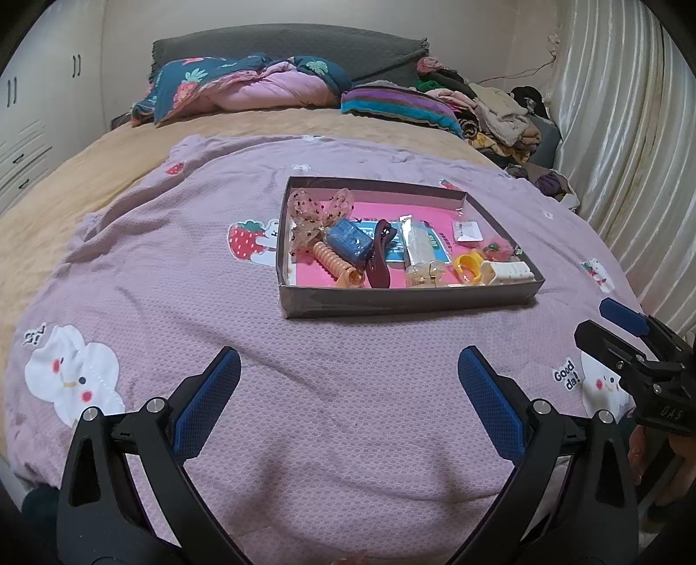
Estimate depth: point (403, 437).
6.5 in
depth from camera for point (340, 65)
59.2 in
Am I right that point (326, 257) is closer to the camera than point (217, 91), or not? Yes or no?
Yes
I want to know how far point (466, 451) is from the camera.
6.2 in
